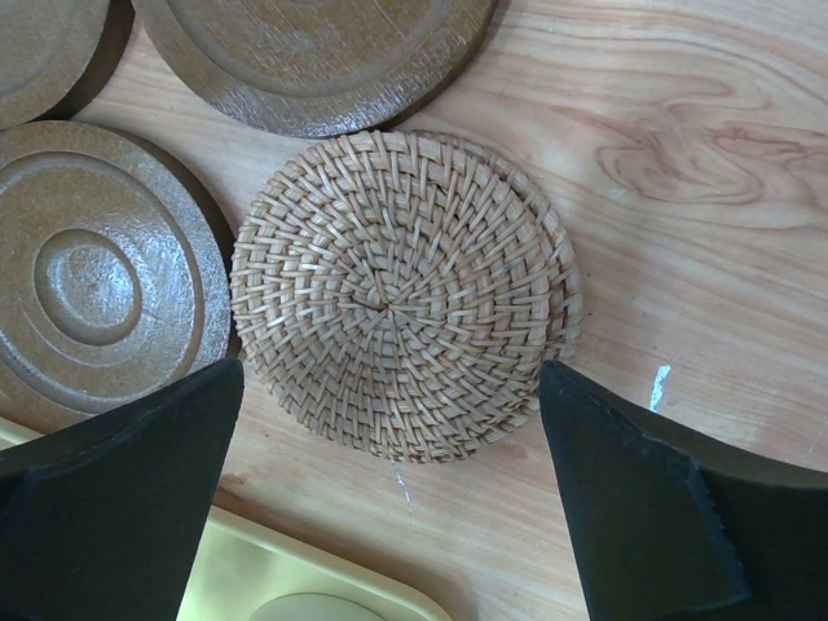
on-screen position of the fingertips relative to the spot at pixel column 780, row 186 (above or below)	Below
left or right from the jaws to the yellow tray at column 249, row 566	Left
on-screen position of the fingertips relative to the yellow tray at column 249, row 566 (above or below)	Above
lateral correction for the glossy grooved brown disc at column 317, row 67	Left
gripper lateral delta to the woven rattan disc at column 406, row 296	0.005 m right
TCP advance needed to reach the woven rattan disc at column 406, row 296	0.019 m
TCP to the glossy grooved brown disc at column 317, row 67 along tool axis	0.061 m
